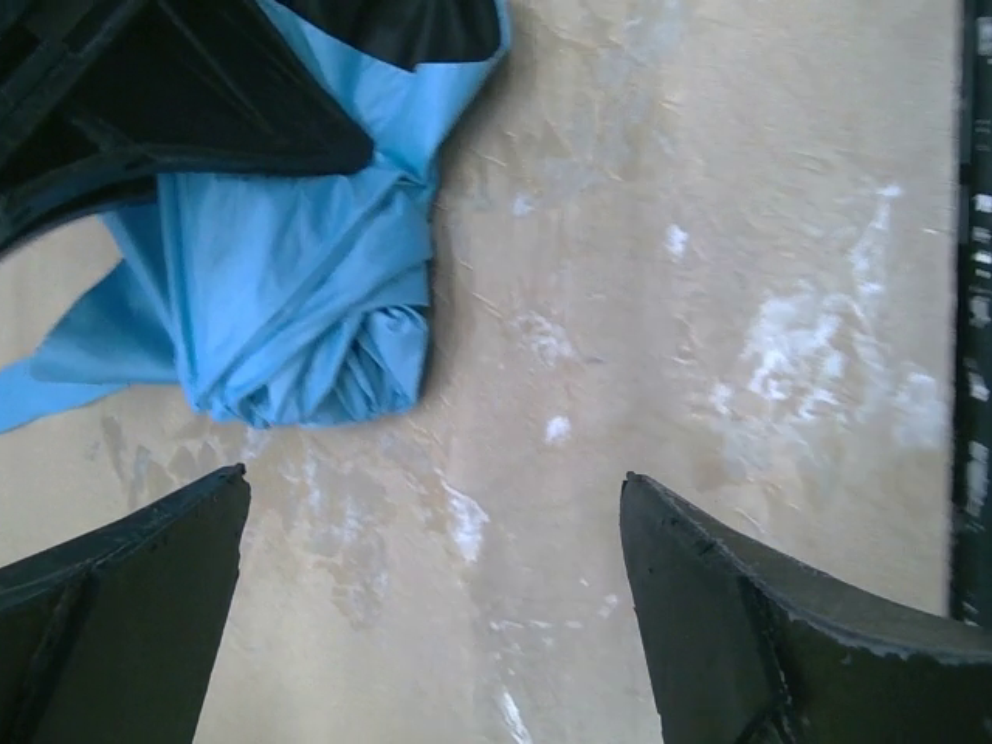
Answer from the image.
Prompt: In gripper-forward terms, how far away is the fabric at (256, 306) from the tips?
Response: 7.8cm.

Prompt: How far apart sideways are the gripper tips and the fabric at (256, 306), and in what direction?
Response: Left by 6.0cm.

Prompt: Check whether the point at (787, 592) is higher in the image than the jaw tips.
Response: No.

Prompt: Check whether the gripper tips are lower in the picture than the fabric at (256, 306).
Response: Yes.

